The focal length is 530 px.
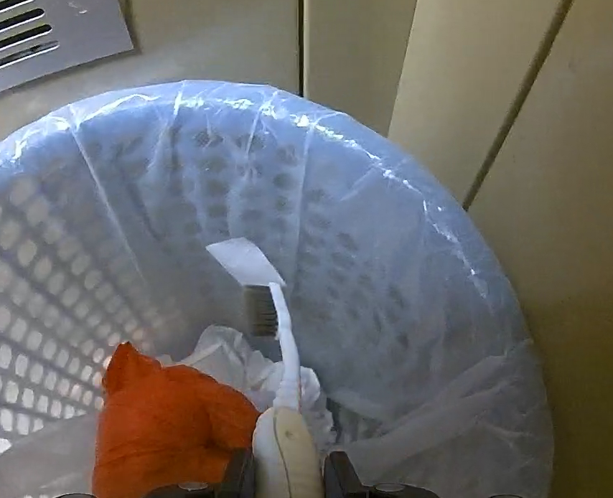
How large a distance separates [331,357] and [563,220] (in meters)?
0.167

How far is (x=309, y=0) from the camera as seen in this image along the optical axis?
174 millimetres

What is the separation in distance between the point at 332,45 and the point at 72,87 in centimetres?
9.7

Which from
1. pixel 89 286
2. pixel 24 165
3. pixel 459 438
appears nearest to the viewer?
pixel 459 438

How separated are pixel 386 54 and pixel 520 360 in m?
0.129

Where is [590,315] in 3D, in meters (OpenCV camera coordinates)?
(0.071, 0.014, 0.122)

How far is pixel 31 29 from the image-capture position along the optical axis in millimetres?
152

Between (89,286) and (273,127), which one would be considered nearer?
(273,127)

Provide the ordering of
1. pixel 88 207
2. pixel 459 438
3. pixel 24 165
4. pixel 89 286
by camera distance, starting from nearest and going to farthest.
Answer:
pixel 459 438
pixel 24 165
pixel 88 207
pixel 89 286

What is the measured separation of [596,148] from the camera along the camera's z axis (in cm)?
10.8

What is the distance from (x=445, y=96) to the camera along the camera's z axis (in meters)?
0.182

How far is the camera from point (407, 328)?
0.199 metres

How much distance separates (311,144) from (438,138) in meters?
0.049

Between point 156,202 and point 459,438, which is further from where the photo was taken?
point 156,202

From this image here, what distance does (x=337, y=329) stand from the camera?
249 mm

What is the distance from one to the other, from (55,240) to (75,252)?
0.041 feet

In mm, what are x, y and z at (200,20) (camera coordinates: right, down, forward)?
(-35, -79, 172)

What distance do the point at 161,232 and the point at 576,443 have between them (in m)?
0.188

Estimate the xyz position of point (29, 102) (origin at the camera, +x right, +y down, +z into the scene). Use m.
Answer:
(-0.102, -0.058, 0.179)

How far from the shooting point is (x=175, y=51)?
181 mm

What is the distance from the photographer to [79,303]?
242mm

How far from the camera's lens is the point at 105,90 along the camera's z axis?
18.7 centimetres

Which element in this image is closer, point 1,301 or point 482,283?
point 482,283
